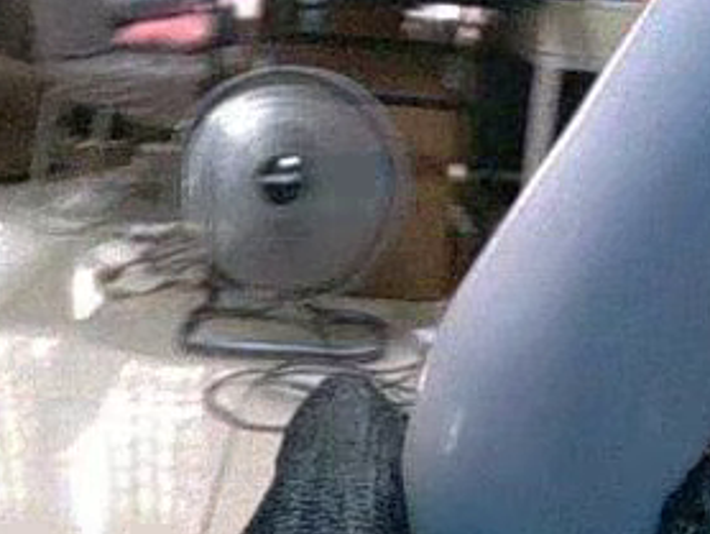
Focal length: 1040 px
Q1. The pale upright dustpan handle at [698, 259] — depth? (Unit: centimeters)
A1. 6.8

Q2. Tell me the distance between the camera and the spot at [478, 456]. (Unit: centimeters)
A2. 7.4

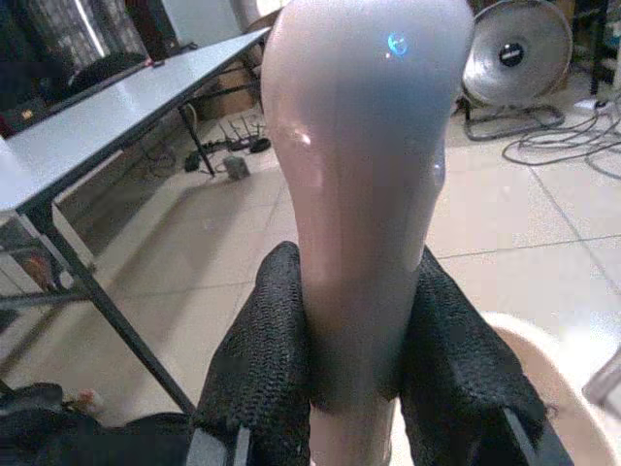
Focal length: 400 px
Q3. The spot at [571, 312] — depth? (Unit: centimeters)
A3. 90.5

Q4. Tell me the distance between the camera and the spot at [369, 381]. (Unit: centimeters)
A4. 7.2

